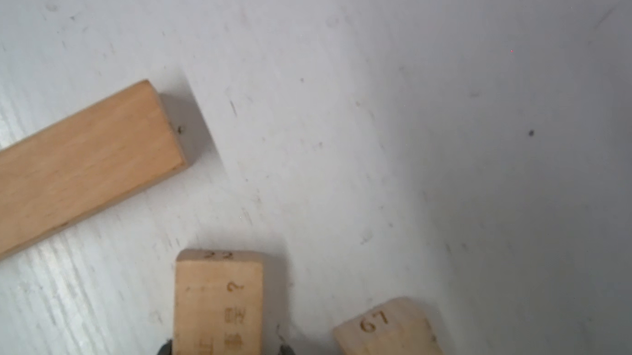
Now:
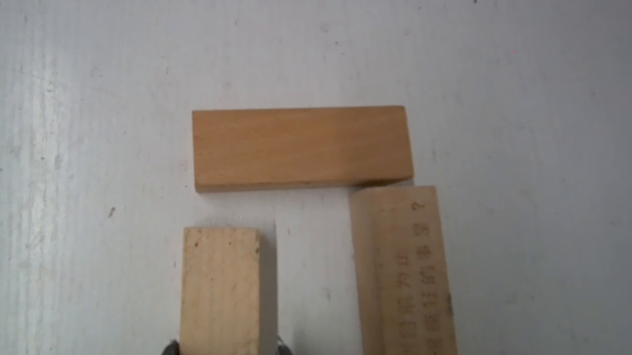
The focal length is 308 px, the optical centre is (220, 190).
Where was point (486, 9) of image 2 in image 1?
out of view
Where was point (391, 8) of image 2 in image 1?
out of view
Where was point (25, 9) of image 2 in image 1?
out of view
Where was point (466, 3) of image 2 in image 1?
out of view
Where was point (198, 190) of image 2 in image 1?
out of view
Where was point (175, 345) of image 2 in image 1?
on the gripper
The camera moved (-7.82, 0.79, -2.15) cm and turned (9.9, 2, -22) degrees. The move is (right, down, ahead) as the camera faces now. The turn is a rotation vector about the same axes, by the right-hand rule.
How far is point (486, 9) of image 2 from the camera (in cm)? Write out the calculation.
Match in image 1: out of view, so can't triangulate
Depth by eye ≈ 13.4 cm
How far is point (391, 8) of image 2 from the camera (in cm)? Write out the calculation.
Match in image 1: out of view, so can't triangulate
Depth by eye ≈ 13.0 cm
